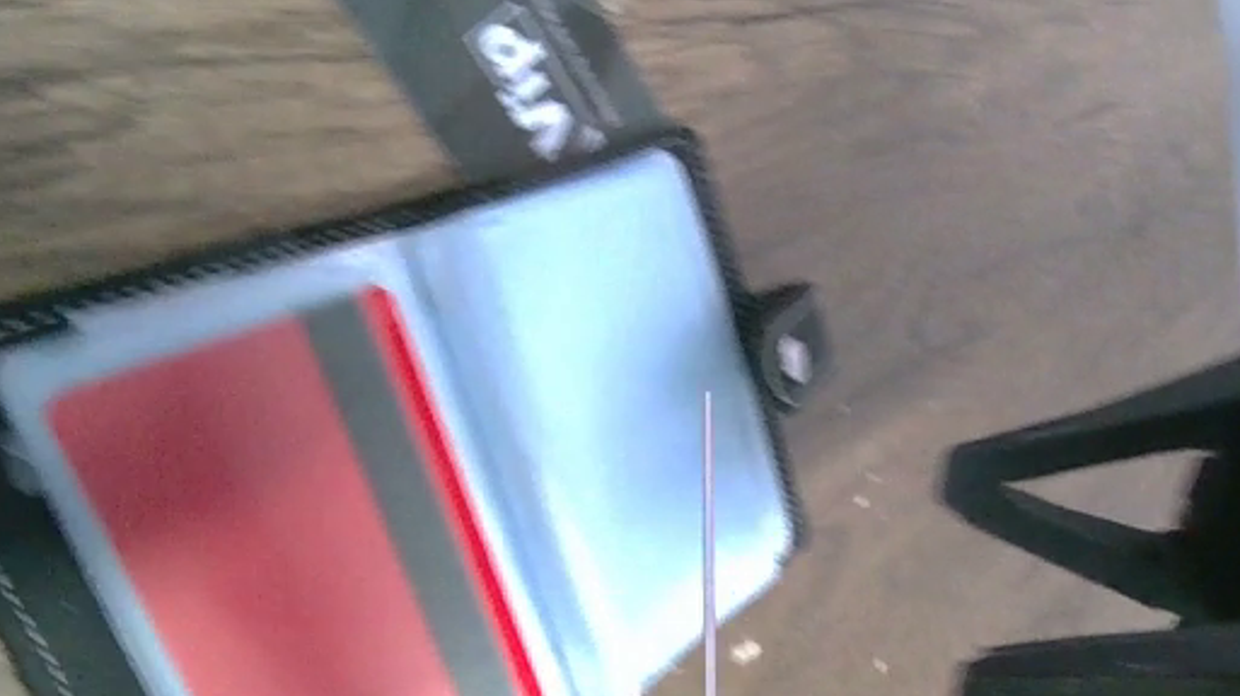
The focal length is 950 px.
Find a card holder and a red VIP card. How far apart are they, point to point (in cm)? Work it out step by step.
Card holder: at (313, 513), depth ≈ 14.4 cm
Red VIP card: at (269, 477), depth ≈ 13.9 cm
Offset across the image ≈ 0.7 cm
Depth offset = 14.4 − 13.9 = 0.5 cm
Distance = √(offset across the image² + depth offset²) = √(0.7² + 0.5²) = 0.9 cm
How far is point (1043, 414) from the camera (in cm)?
35.8
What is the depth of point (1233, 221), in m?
0.54
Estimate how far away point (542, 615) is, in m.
0.18
